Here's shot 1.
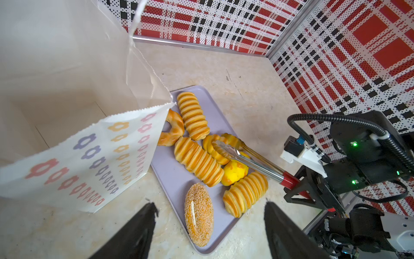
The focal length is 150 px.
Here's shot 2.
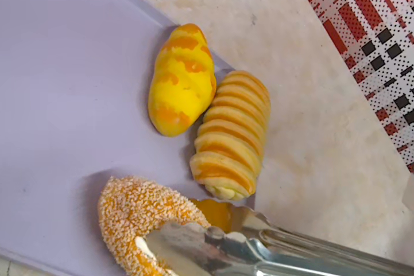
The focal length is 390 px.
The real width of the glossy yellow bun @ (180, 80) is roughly 6 cm.
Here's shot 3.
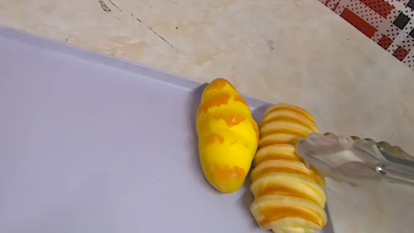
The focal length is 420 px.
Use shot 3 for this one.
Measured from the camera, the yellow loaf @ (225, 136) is 39 cm away.
